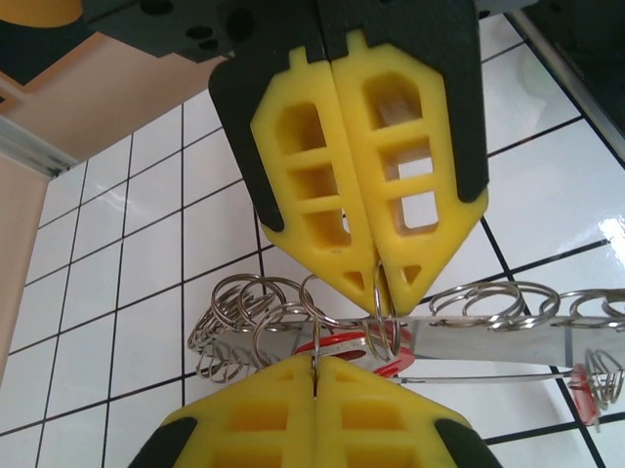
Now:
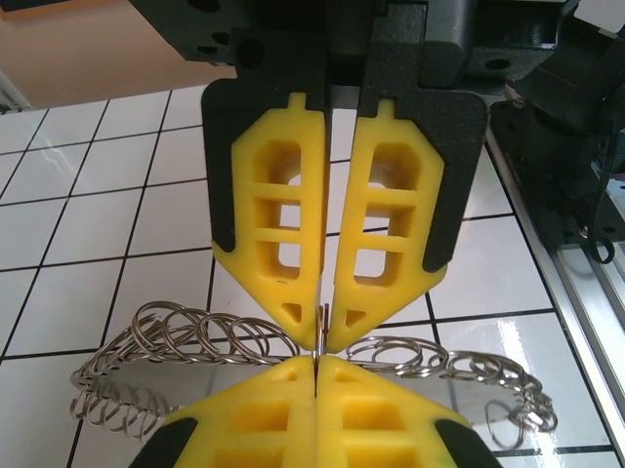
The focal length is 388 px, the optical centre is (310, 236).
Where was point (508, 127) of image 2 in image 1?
[554, 8]
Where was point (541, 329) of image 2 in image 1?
out of view
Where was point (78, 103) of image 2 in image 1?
[109, 146]
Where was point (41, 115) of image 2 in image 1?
[83, 167]
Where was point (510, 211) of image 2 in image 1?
[577, 113]
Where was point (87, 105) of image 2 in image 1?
[118, 144]
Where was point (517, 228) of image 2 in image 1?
[590, 132]
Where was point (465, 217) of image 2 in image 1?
[523, 138]
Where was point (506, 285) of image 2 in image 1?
[594, 205]
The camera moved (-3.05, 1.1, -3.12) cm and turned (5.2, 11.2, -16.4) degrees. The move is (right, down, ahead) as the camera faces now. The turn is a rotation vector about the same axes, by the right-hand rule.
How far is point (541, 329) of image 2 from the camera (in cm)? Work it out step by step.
In image 1: out of view, so can't triangulate
Depth ≈ 30.8 cm
